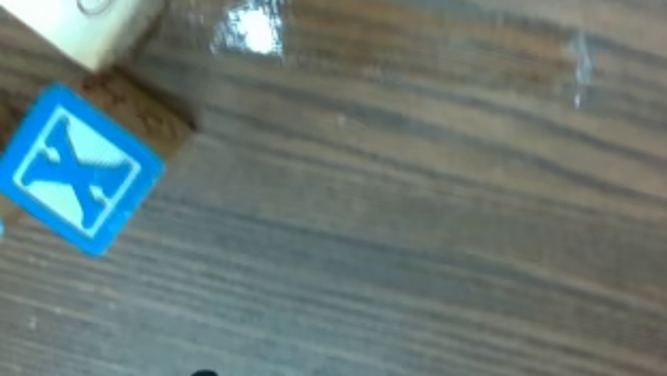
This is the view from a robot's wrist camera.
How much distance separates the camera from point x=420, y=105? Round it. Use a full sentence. Looking through the camera, point x=420, y=105 is about 17 centimetres away.
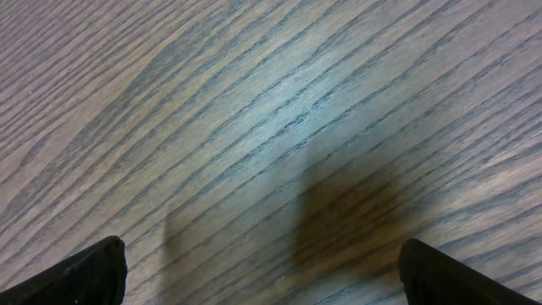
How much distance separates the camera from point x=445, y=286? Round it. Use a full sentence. Looking through the camera, point x=445, y=286 is about 7 centimetres away.
